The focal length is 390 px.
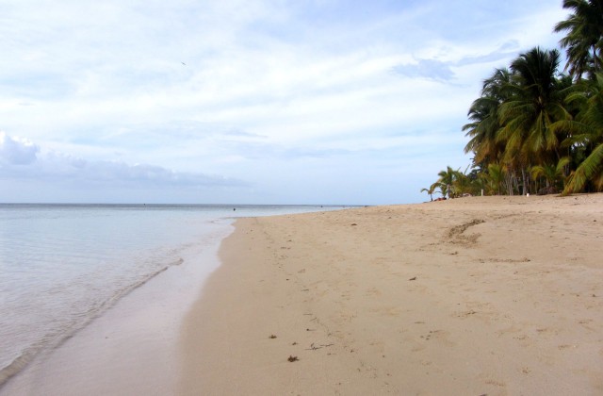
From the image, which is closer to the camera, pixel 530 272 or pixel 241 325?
pixel 241 325

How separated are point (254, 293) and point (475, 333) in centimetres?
354

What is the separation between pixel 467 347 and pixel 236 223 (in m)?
26.1

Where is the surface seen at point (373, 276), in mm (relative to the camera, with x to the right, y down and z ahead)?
(1237, 1350, 6660)

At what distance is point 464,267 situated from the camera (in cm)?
677

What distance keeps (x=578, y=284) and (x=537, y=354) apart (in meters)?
2.45

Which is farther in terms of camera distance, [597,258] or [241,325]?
[597,258]

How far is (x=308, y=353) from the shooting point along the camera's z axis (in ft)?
12.4

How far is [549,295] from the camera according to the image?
4867 millimetres

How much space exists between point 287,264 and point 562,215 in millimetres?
9178

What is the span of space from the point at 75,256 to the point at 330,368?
34.1 feet

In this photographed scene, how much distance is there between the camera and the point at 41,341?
4.54 meters

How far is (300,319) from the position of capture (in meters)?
4.84

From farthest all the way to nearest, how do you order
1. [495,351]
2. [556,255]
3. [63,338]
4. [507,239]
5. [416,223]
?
[416,223] > [507,239] > [556,255] > [63,338] > [495,351]

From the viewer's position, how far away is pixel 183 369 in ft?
12.0

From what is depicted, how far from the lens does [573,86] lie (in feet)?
81.9

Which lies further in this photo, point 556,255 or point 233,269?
point 233,269

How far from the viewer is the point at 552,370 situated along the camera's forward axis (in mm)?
3125

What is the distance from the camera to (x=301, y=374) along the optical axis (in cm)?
336

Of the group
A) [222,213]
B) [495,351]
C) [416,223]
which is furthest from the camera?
[222,213]

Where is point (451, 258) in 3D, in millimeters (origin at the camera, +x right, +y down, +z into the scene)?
(2927, 1184, 7559)

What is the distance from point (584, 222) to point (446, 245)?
4284mm

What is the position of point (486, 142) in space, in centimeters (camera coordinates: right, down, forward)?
(1655, -493, 3469)
